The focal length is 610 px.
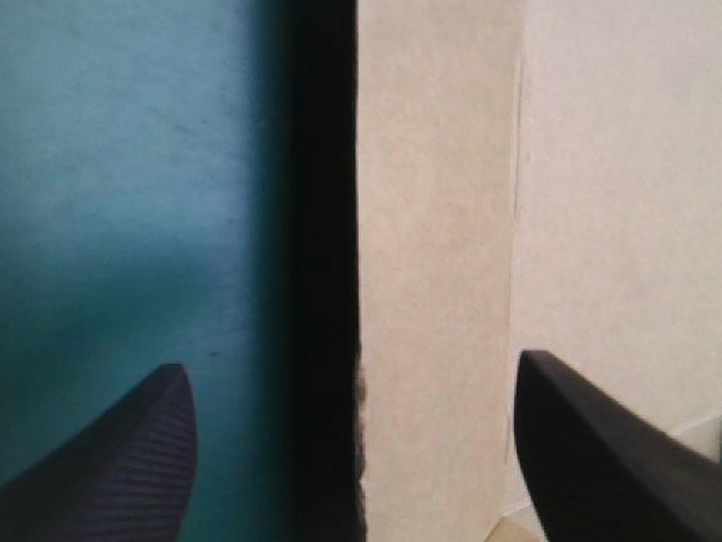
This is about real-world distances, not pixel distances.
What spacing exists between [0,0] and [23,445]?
0.353 feet

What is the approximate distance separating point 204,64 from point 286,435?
117mm

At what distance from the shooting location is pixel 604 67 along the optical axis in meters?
0.262

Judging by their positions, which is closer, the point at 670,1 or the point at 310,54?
the point at 310,54

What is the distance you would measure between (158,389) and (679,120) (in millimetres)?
285

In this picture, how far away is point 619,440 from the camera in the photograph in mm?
86

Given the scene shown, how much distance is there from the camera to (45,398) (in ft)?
0.516

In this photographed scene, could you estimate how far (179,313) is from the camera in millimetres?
175

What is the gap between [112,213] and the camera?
161mm

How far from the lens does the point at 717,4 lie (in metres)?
0.303

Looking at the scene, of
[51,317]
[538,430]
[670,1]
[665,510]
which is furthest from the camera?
[670,1]

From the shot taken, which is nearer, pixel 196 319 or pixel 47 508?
pixel 47 508

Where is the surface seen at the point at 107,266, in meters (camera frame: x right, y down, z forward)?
(-0.067, -0.001, 0.162)

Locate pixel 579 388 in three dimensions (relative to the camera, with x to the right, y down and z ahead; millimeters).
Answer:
(35, 19, 101)

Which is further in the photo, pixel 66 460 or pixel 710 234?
pixel 710 234

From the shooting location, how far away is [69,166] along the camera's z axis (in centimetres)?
15.3

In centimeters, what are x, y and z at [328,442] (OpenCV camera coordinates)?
(-1.1, 5.8, 21.0)

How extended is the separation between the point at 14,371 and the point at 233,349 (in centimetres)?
5.7

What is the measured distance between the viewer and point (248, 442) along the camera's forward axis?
0.635ft

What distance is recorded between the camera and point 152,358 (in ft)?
0.567

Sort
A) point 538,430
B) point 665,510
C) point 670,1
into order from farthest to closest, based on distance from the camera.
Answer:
point 670,1 > point 538,430 > point 665,510

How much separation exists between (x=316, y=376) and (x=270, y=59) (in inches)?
3.98

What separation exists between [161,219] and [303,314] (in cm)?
5.4
